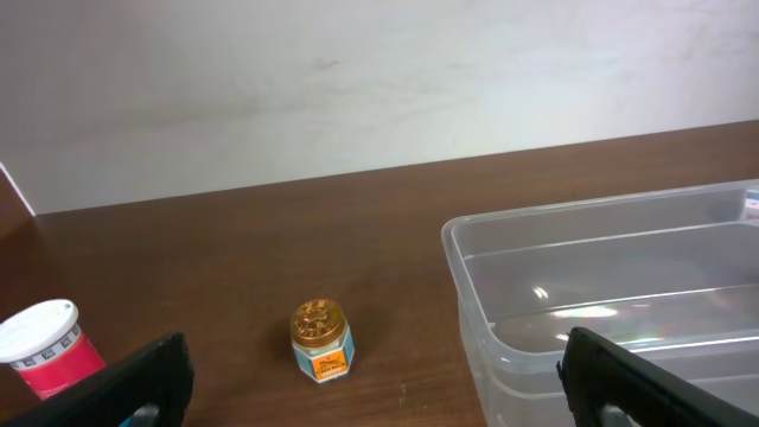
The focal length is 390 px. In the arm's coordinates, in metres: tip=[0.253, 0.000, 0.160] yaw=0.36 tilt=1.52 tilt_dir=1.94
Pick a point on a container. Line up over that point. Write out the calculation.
Container: pixel (629, 266)
Going straight down, the gripper lands: below the image
Offset right in the image: about 0.201 m
Offset up in the image: about 0.201 m
Image right, in the arm's axes = (cos(yaw), sin(yaw)) = (cos(0.36), sin(0.36)) = (0.936, 0.352)
Image up, in the arm's axes = (-sin(yaw), cos(yaw)) = (-0.352, 0.936)
Move = offset right * image right + offset up * image up = 0.201 * (0.936, 0.352) + 0.201 * (-0.352, 0.936) = (0.117, 0.259) m
New position = tip + move = (0.253, 0.000) + (0.117, 0.259) = (0.370, 0.259) m
Distance to move = sqrt(0.117^2 + 0.259^2) = 0.284 m
Lined up already (within 0.02 m)? 0.284 >= 0.02, so no
